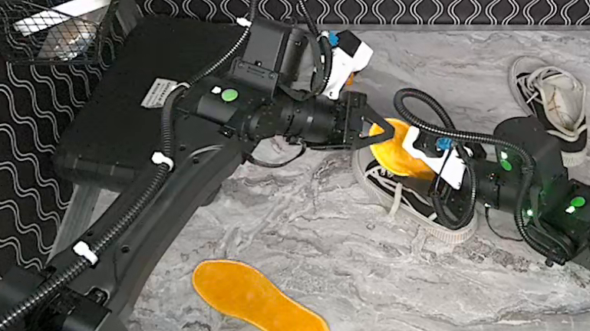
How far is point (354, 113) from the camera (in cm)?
65.7
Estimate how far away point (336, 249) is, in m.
0.924
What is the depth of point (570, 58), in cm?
118.1
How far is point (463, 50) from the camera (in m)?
1.202
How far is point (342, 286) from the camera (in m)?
0.883
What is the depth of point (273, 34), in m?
0.600
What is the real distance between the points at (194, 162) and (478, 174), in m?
0.340
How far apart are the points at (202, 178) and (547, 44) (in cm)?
87.8
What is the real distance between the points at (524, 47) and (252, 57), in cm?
74.0
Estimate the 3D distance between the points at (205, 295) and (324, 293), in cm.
18.0
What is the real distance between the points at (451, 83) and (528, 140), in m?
0.525
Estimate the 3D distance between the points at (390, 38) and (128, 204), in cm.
80.3
